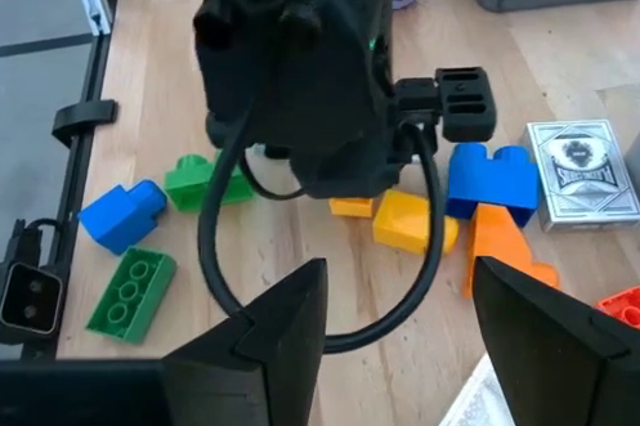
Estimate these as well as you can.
Query: Would choosing the yellow brick at 347,207 be an error if the request was for whichever of the yellow brick at 347,207 and the blue brick at 117,218 is further left in the image?
Result: Yes.
Query: A person stands across from the camera looking straight at it. To that person, is the yellow brick at 347,207 on the right or left side of the green brick at 120,321?
Result: Left.
Query: Going from the bottom of the image toward the top, which do you get to later: the yellow brick at 347,207 or the green brick at 120,321?
Result: The yellow brick.
Query: If this image were displayed mirrored, would the green brick at 120,321 show up on the right or left half?
Result: Right.
